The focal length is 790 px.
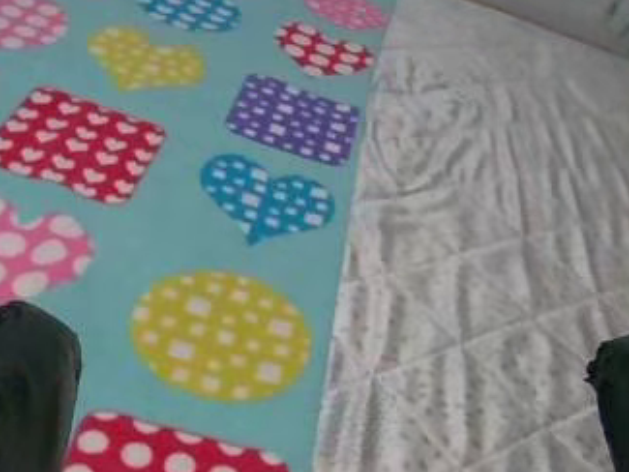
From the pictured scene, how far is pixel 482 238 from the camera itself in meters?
0.790

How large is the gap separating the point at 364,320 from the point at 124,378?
20.9 centimetres

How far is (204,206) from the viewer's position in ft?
2.294

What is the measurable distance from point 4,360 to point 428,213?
0.735 meters

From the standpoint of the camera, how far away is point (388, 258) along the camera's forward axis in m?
0.718

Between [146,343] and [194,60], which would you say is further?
[194,60]

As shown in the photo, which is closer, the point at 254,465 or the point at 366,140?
the point at 254,465

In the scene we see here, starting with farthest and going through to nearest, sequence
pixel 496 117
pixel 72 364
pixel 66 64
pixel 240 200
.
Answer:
pixel 496 117 → pixel 66 64 → pixel 240 200 → pixel 72 364

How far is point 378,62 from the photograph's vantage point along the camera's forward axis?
40.99 inches

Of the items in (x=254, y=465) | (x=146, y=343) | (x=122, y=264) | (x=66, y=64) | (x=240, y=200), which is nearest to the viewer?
(x=254, y=465)

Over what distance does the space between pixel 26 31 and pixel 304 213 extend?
36.3 centimetres

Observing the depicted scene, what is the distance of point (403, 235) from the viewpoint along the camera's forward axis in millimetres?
756

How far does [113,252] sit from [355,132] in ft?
1.172

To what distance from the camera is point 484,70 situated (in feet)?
3.722

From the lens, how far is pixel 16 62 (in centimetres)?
78.4

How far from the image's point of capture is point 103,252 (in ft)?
2.014

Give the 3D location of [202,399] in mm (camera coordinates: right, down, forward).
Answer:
(-77, 112, 525)

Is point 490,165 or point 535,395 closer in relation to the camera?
point 535,395

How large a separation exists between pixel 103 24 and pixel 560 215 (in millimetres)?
546

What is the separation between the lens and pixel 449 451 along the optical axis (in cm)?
55.4

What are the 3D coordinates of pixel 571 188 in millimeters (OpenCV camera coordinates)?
(294, -52, 931)

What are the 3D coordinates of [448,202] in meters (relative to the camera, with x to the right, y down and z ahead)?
(0.136, -0.033, 0.828)

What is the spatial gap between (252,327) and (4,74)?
1.242 feet
